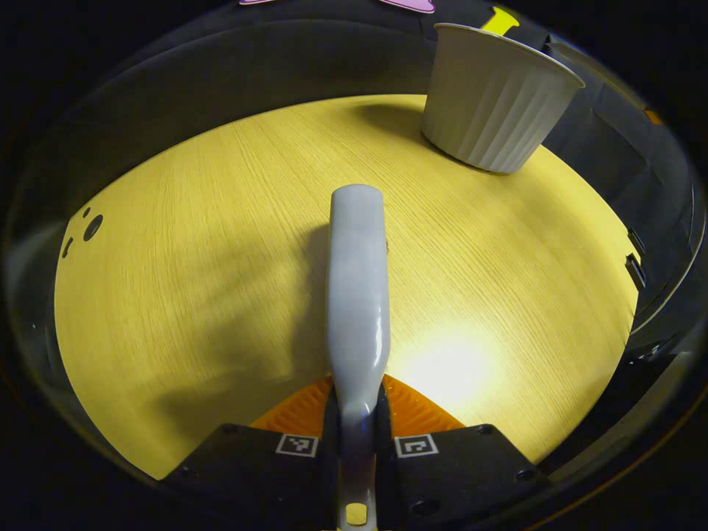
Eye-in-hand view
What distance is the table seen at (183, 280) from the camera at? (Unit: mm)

168 millimetres

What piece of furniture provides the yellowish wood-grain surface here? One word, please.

Table

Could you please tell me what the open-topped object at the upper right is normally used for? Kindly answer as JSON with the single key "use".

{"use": "holding things"}

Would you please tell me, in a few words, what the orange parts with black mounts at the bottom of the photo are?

The gripper's fingers

